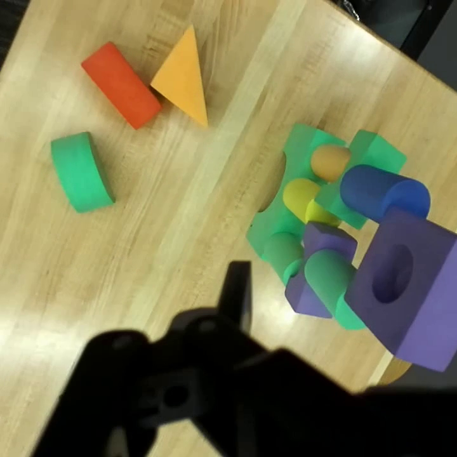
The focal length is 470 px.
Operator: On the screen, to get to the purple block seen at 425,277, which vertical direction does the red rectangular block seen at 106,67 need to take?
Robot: Down
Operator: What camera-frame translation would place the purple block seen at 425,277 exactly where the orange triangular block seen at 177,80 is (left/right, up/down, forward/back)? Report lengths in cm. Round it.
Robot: 19cm to the left, 18cm up and 20cm forward
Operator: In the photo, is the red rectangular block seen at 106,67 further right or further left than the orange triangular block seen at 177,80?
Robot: Left
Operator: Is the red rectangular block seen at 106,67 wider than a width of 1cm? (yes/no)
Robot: Yes
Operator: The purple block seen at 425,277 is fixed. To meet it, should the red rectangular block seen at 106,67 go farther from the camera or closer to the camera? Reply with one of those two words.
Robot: Closer
